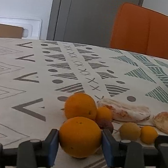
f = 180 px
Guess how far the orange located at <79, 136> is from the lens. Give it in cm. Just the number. 13.6
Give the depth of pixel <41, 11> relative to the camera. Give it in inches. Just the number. 59.8
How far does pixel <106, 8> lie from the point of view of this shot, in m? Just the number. 1.637
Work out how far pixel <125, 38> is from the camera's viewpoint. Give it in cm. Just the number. 75.2
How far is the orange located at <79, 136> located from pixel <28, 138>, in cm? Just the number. 8.3
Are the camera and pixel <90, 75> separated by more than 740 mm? No
